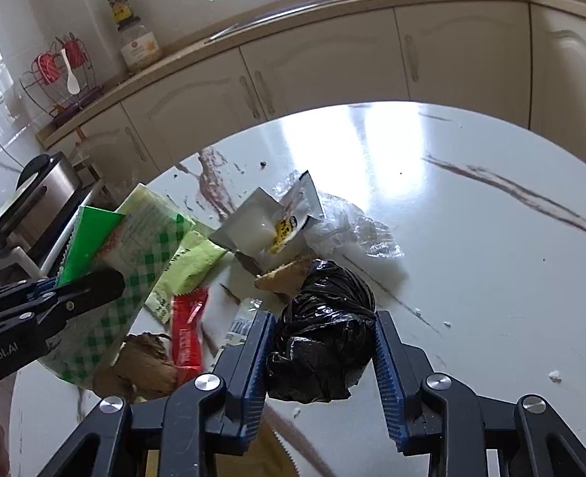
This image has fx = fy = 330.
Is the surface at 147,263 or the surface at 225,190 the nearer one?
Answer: the surface at 147,263
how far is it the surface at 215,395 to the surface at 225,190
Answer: 252 millimeters
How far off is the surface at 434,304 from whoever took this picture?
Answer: 158 millimeters
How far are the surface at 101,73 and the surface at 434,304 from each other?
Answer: 1502 millimeters
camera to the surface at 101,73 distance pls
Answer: 1101 millimeters
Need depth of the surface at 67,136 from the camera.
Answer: 929 millimeters
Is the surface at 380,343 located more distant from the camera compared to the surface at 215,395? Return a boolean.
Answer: true
